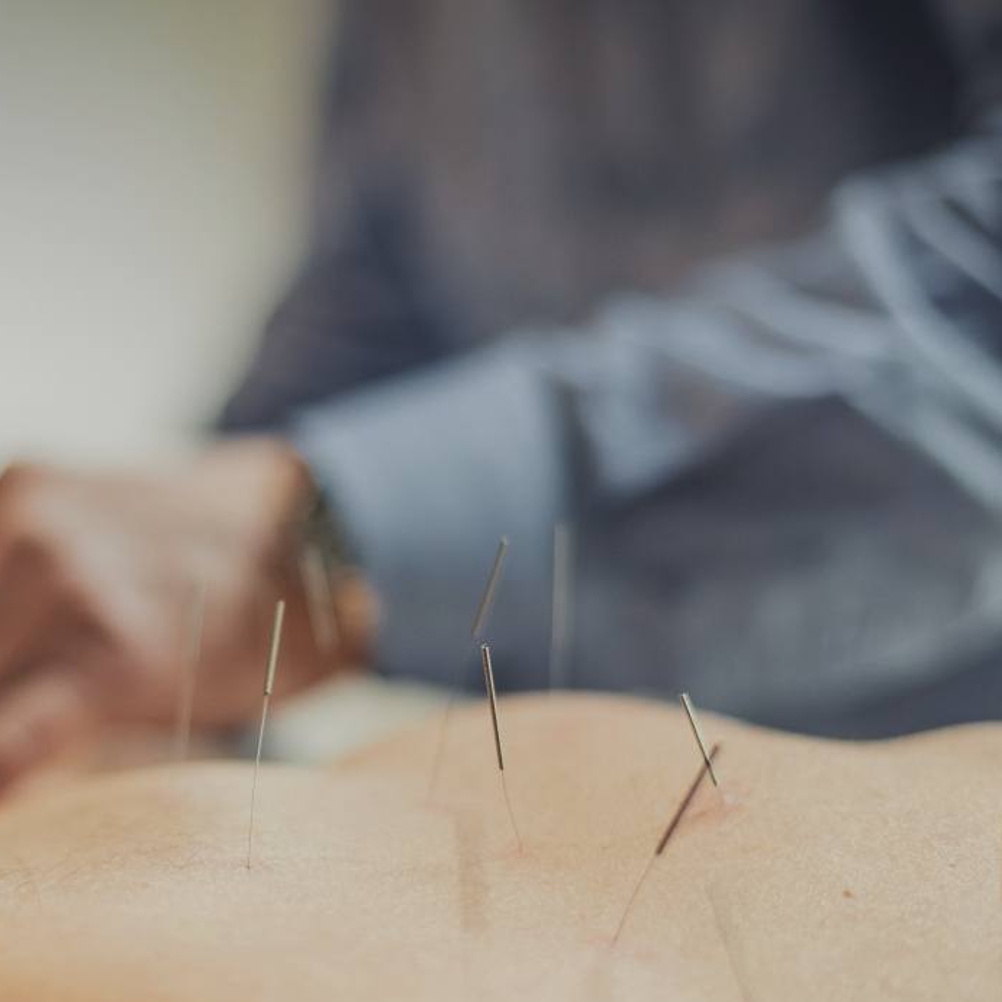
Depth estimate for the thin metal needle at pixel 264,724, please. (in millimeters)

The thin metal needle at pixel 264,724 sits about 301mm away.

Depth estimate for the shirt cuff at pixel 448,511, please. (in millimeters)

The shirt cuff at pixel 448,511 sits about 450mm away.

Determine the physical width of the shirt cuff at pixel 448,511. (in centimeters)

I'd say 6.2cm.

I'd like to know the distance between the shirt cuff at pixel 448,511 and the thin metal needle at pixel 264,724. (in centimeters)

I'd say 16.2cm.

